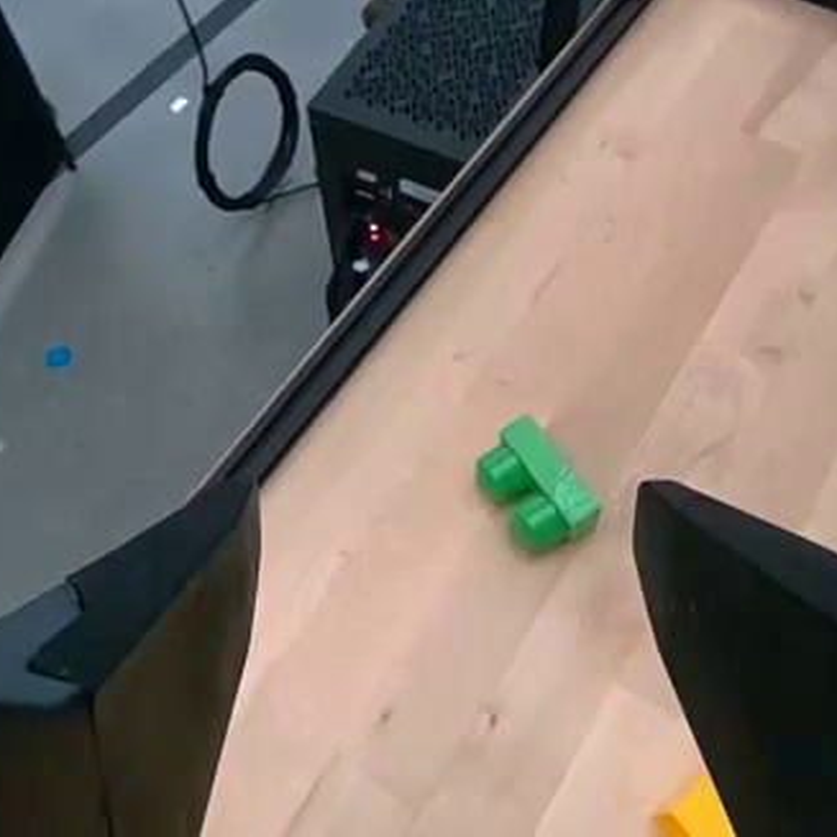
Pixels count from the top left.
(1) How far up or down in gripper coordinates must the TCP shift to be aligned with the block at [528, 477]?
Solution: down: 138 mm
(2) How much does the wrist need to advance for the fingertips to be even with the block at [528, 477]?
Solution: 295 mm
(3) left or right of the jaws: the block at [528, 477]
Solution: right
